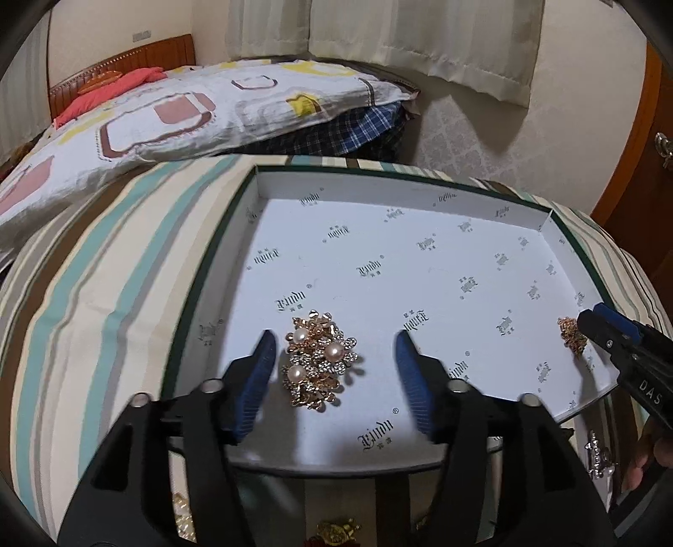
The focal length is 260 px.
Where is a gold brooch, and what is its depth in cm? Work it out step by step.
Location: (319, 350)
Edges: (289, 357), (352, 363)
Size in the image = sqrt((352 - 289)**2 + (363 - 357)**2) = 63 px
True size ~ 3.3 cm
Distance from the camera = focal length * true size / size in the image = 260 * 3.3 / 63 = 13.6 cm
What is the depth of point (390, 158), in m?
0.936
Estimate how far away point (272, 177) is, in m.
0.213
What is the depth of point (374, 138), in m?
0.653
